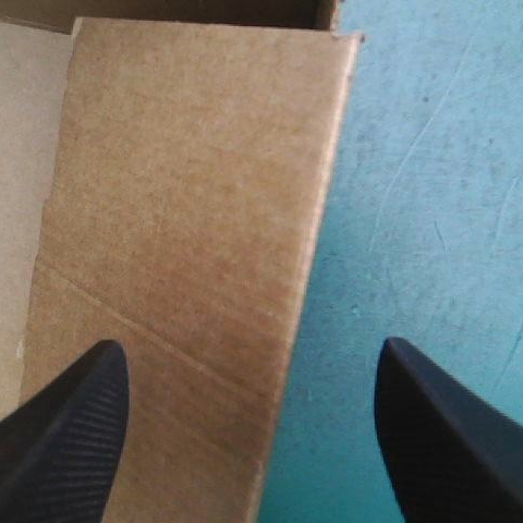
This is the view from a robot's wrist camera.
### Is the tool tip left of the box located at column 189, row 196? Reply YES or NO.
NO

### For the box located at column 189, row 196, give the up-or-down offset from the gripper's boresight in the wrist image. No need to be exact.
up: 0.04 m

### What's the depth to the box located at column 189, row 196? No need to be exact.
0.13 m

